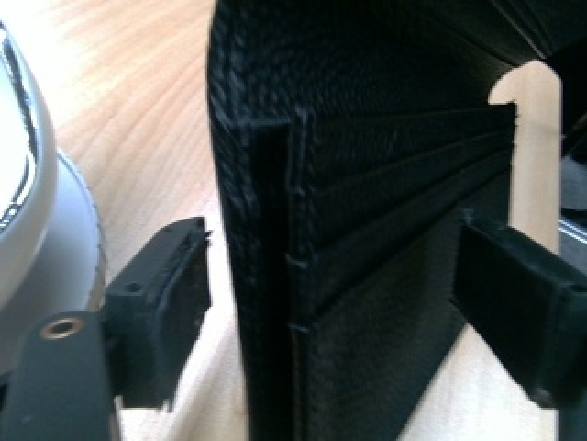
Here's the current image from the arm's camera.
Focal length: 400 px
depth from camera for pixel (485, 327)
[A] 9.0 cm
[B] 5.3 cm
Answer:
[A] 9.0 cm
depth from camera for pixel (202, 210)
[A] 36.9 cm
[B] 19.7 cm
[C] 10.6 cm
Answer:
[B] 19.7 cm
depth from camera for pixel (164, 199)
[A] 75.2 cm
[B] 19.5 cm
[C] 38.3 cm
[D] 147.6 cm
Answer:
[B] 19.5 cm
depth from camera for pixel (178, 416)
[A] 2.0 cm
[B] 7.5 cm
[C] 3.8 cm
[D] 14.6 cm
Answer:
[D] 14.6 cm
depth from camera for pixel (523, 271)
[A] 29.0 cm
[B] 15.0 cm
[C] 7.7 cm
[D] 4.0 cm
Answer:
[C] 7.7 cm
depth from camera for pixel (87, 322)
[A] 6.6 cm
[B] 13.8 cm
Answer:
[A] 6.6 cm
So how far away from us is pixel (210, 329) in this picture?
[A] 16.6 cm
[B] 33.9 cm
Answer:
[A] 16.6 cm
